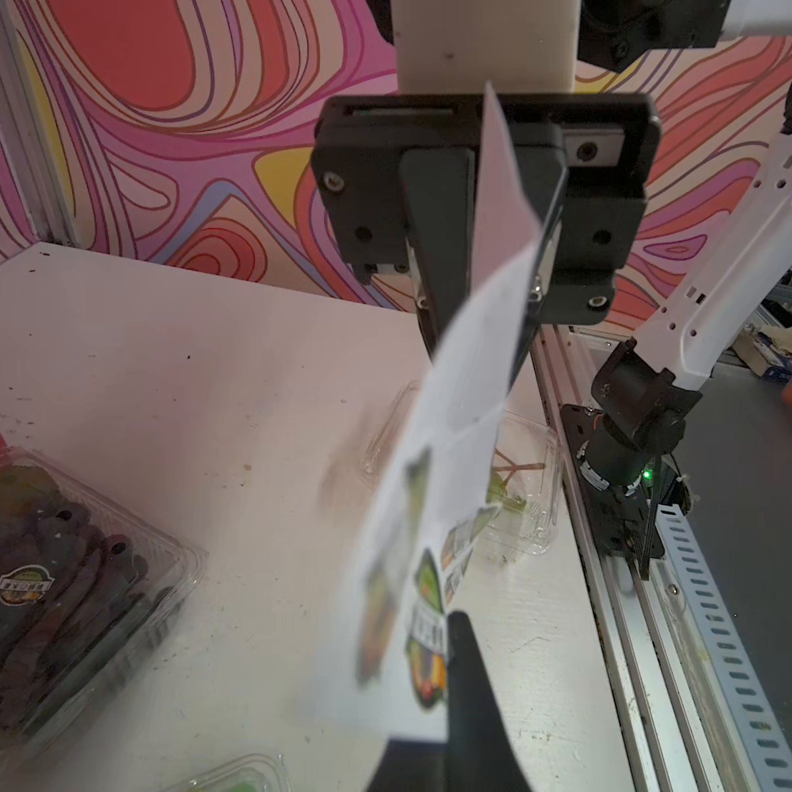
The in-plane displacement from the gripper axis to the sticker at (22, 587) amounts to 23.8 cm to the left and 11.8 cm down.
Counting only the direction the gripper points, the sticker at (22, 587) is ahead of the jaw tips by 11.2 cm.
